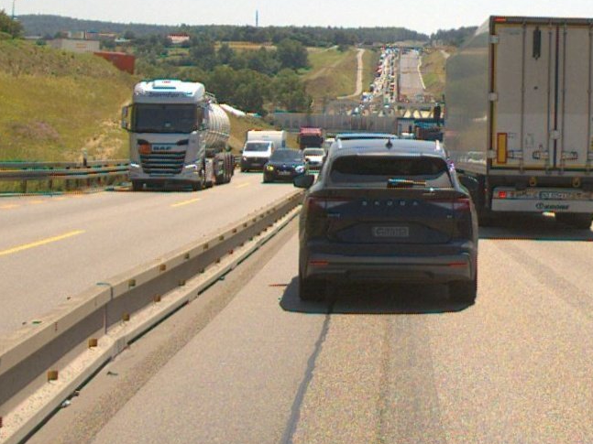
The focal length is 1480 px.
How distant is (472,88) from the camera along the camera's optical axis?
3217 centimetres

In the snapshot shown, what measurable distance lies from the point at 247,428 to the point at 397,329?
4793 millimetres

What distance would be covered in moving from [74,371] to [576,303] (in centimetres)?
700

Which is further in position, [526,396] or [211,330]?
[211,330]

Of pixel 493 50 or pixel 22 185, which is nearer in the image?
pixel 493 50

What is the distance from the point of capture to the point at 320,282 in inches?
559

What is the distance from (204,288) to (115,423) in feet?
24.1

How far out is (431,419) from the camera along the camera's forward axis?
334 inches

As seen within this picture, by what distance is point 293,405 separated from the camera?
905 centimetres

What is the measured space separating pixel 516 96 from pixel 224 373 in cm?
1807

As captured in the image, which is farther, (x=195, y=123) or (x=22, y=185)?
(x=195, y=123)

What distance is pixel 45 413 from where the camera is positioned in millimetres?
8075

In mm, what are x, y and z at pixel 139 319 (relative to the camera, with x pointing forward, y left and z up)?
(12314, 1272, -763)

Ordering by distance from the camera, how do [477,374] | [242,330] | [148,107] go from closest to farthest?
[477,374] → [242,330] → [148,107]

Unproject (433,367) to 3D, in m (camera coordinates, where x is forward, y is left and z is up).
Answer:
(10.52, -0.97, -0.99)

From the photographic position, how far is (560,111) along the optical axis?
27.4m

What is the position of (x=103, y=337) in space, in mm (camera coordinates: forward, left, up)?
(10795, 1378, -786)

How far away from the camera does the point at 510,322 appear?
13.3 meters

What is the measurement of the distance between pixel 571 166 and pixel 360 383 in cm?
1844

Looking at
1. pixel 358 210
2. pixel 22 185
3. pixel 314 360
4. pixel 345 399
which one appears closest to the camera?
pixel 345 399

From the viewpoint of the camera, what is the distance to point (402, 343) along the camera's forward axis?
11833 mm

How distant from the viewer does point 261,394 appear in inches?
368

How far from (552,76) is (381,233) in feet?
47.2
